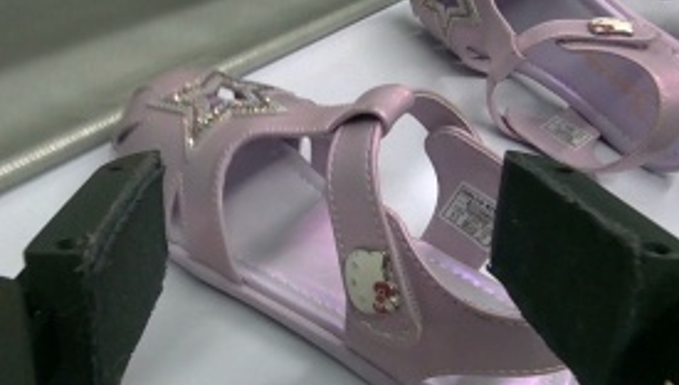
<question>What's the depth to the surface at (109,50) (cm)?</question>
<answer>About 25.7 centimeters.</answer>
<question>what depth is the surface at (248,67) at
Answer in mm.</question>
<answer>About 264 millimeters.</answer>
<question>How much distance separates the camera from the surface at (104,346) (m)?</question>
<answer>About 0.072 meters.</answer>
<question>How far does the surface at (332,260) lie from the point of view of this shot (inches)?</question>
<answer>About 7.2 inches.</answer>
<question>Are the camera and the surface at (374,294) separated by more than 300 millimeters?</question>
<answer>No.</answer>
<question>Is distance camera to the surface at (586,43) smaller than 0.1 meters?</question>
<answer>No.</answer>
